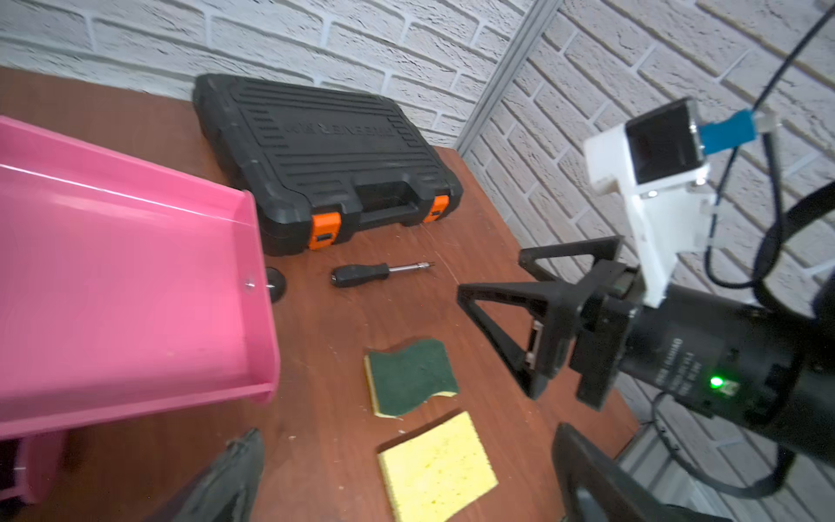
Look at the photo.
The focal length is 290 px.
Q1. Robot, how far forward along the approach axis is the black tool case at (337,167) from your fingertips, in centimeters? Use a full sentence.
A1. The remaining forward travel before the fingers are even with the black tool case at (337,167) is 36.7 centimeters.

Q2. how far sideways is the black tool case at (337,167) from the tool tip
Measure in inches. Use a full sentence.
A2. Centering the tool tip on the black tool case at (337,167) calls for a sideways translation of 4.1 inches to the left.

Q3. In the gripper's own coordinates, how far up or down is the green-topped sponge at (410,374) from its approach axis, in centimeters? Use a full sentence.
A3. The up/down offset of the green-topped sponge at (410,374) from the tool axis, in the gripper's frame, is 17.5 centimeters down.

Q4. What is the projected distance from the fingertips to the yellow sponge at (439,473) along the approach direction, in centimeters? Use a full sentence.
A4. Only counting the approach direction, the yellow sponge at (439,473) is forward of the fingertip plane by 12.3 centimeters.

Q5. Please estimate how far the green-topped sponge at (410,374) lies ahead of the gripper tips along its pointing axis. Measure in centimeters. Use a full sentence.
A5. The gripper's remaining advance to be level with the green-topped sponge at (410,374) is 19.7 centimeters.

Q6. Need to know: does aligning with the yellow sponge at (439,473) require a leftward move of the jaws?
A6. No

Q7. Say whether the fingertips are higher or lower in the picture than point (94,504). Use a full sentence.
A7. In the picture, the fingertips appear higher than point (94,504).

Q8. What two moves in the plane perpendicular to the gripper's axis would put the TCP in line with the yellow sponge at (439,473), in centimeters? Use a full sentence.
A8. The in-plane displacement from the gripper axis to the yellow sponge at (439,473) amounts to 3.0 centimeters to the right and 23.3 centimeters down.

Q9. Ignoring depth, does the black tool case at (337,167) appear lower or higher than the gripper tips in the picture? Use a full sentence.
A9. In the picture, the black tool case at (337,167) appears higher than the gripper tips.

